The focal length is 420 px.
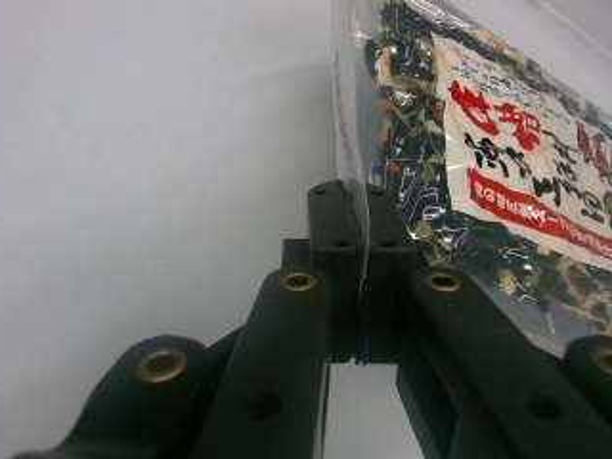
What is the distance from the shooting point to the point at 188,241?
0.15m

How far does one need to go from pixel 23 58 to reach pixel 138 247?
101 mm

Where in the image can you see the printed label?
(532, 161)

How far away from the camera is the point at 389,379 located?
0.14 meters

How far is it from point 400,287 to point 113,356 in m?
0.09

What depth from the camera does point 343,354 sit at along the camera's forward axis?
3.51 inches

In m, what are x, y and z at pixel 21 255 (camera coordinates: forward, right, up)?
(0.132, -0.089, -0.008)

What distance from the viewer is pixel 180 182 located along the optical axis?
16.0 centimetres

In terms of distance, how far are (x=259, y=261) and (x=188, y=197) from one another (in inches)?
1.44

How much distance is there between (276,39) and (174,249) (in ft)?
0.45

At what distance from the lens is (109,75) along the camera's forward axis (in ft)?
0.59

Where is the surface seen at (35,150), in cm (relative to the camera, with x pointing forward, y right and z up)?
(15.2, -9.8, 2.9)

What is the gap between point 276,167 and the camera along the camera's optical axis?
17.6 cm

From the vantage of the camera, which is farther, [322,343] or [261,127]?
[261,127]

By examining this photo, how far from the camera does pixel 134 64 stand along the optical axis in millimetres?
187

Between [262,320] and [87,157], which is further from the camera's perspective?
[87,157]

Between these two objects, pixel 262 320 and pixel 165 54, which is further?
pixel 165 54

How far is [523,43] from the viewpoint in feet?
0.96
